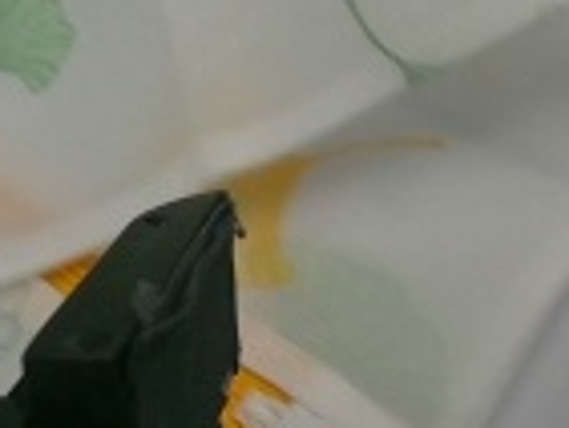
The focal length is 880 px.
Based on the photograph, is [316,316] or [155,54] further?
[155,54]

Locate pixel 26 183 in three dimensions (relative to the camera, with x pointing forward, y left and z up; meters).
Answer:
(0.200, 0.055, 0.007)

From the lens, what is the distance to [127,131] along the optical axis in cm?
20.4

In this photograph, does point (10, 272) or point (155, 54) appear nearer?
point (10, 272)

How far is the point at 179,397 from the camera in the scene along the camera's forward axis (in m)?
0.081

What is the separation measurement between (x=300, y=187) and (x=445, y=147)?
32 millimetres

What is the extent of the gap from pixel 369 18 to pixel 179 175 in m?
0.061

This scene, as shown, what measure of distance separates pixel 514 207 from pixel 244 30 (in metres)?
0.082

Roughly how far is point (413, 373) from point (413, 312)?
1.2 cm

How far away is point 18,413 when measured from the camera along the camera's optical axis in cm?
7.2

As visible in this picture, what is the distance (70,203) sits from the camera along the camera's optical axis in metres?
0.194

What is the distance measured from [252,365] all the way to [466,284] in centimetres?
4.3

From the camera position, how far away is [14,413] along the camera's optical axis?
0.072 meters

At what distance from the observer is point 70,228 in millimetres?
190

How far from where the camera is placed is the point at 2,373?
0.172 meters

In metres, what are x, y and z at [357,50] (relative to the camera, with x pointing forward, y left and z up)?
(0.206, -0.018, 0.039)

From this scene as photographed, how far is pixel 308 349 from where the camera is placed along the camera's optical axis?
0.164 m

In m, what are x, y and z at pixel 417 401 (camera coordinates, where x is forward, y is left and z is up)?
(0.154, -0.024, -0.033)

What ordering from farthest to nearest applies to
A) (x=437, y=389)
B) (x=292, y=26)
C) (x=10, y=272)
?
(x=292, y=26) > (x=10, y=272) > (x=437, y=389)

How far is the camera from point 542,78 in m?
0.192

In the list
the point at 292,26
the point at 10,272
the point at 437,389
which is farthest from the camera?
the point at 292,26

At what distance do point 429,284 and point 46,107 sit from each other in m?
0.101
